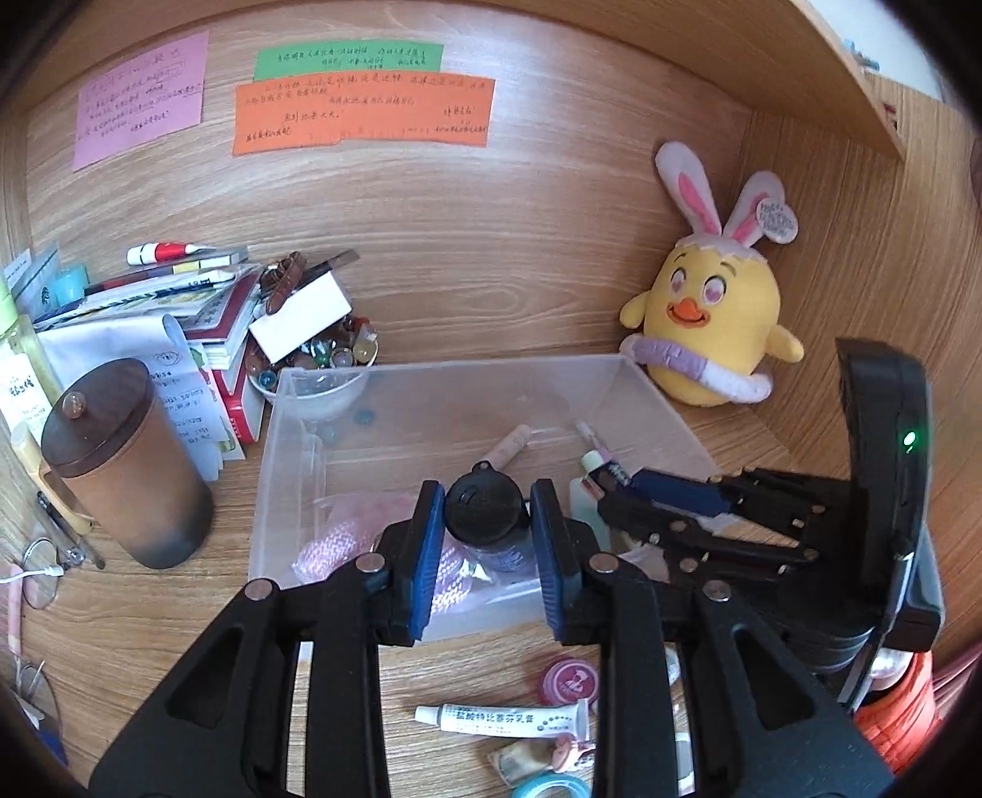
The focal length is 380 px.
To pan the camera from the yellow plush chick toward the black cap located at (485, 505), which way should it not turn, right or left? right
If objects in the photo were listed from top to bottom, which of the black cap located at (485, 505) or the yellow plush chick would come earlier? the yellow plush chick
If the photo is flipped horizontally, on which side of the black cap located at (485, 505) would the yellow plush chick appear: left or right? left
Suppose a lens blur is added that grows stronger with distance from the camera. Which of the black cap located at (485, 505) or the yellow plush chick would be less blurred? the black cap
Subtracting the camera distance of the black cap located at (485, 505) from that of the yellow plush chick, is the result negative or positive? positive
Would the black cap located at (485, 505) have a bigger row number than the yellow plush chick in an image array where row 0 is the top? yes
